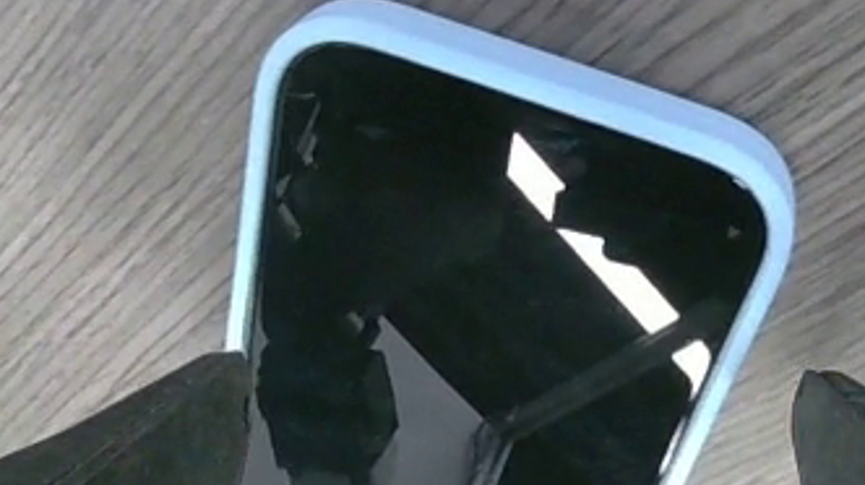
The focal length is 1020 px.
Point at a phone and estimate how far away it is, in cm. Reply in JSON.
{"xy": [514, 256], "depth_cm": 14.8}
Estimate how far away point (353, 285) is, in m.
0.157
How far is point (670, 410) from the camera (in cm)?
15.3
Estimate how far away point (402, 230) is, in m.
0.150
